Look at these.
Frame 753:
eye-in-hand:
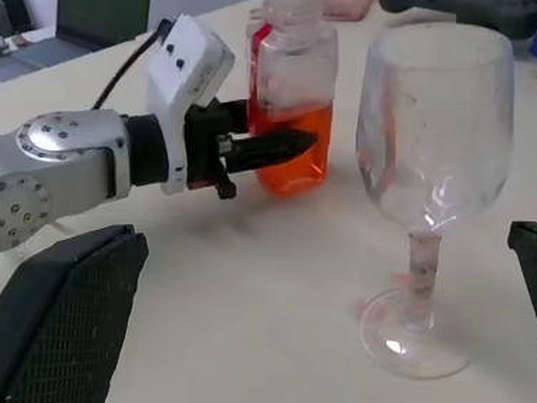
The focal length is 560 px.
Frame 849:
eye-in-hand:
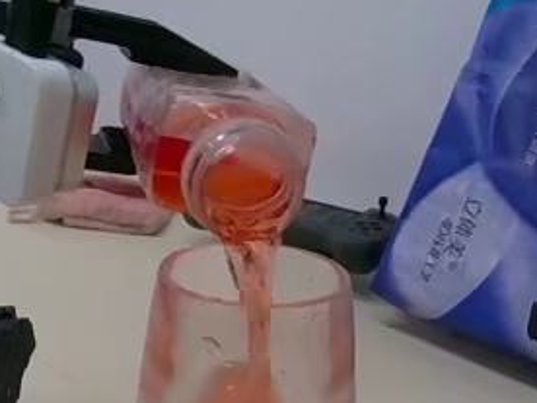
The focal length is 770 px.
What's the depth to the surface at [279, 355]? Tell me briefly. Around 0.216 m.
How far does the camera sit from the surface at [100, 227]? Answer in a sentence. I'd say 0.776 m.
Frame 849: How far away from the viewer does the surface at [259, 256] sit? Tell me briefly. 0.241 m or so.
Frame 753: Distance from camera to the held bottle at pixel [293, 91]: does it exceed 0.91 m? No
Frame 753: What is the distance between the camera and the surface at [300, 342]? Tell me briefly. Roughly 0.325 m from the viewpoint.
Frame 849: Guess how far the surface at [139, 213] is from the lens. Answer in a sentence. It's about 0.784 m away.
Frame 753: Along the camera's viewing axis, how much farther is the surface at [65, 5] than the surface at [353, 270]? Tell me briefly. 0.715 m.
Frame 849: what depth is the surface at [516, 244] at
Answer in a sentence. Its depth is about 0.548 m.
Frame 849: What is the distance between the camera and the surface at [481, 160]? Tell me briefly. Around 0.578 m.
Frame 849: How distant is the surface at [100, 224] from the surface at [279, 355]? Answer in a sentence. It comes to 0.587 m.
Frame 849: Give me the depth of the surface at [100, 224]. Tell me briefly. Estimated at 0.776 m.
